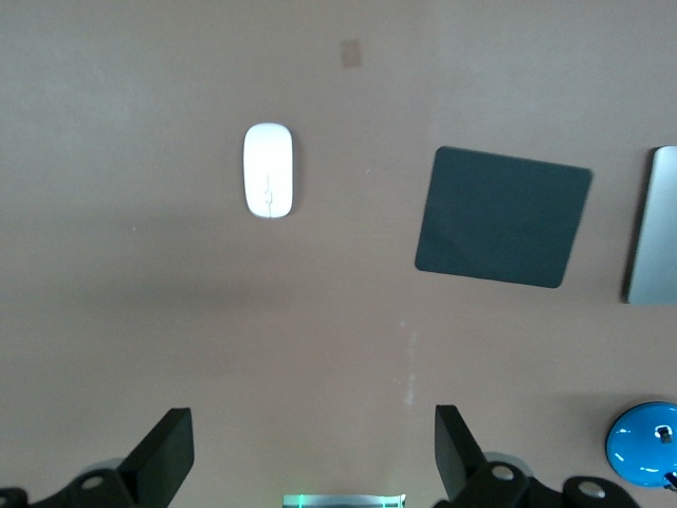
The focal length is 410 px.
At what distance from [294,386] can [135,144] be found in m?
0.386

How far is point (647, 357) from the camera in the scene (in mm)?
591

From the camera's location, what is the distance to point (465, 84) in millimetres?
487

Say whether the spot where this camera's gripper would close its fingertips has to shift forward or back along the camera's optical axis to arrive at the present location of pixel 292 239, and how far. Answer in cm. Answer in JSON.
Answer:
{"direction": "forward", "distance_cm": 37.0}

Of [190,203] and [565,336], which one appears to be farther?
[565,336]

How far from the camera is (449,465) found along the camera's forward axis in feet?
0.427

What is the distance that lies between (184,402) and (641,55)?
2.453 feet

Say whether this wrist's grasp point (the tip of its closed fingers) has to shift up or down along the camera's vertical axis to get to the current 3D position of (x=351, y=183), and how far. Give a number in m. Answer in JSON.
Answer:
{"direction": "up", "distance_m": 0.157}

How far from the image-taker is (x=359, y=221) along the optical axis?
20.87 inches

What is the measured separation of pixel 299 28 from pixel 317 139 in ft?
0.410

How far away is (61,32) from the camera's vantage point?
464mm

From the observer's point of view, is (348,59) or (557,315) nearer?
(348,59)

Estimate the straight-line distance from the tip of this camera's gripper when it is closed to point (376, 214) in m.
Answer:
0.386

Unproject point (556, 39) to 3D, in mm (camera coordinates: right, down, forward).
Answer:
(252, -256, 476)

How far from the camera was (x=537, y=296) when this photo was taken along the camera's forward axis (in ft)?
1.846

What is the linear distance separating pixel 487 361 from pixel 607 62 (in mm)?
409

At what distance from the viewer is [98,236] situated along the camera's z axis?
0.529 meters

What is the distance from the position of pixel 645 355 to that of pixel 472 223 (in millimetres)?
335

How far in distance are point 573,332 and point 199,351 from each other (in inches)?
20.90

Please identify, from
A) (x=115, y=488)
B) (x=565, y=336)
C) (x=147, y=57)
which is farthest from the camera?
(x=565, y=336)

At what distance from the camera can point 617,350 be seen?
58.7cm

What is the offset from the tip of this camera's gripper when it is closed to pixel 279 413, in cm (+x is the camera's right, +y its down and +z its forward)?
(-8.1, 16.7, 44.1)

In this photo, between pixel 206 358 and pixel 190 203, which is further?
pixel 206 358

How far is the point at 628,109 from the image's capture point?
1.634 ft

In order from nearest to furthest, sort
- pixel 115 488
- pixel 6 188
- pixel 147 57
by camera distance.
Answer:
pixel 115 488, pixel 147 57, pixel 6 188

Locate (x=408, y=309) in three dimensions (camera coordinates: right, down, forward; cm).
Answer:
(9.2, 7.0, 56.4)

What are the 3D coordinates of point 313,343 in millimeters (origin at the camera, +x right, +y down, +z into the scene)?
(-39, 119, 575)
